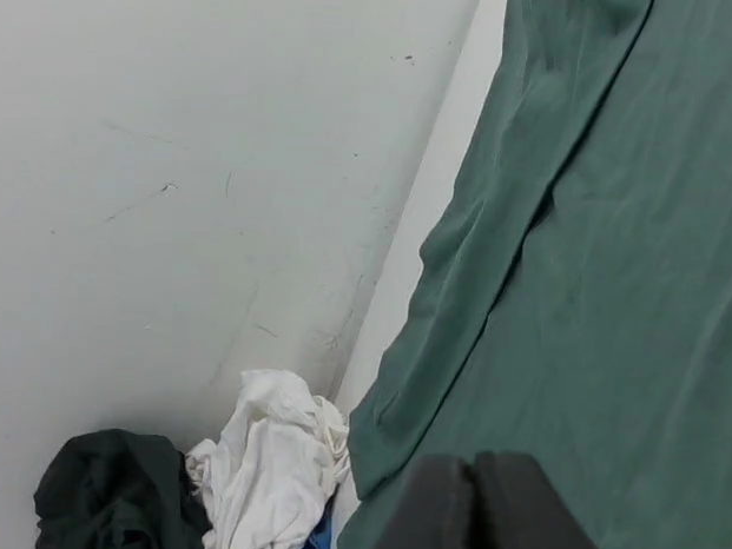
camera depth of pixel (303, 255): 883 millimeters
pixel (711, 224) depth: 379 millimeters
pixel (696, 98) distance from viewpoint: 409 millimeters
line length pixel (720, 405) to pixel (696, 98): 128 millimeters
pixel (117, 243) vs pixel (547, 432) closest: Pixel (547, 432)
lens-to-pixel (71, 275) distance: 875 millimeters
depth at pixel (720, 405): 348 millimeters
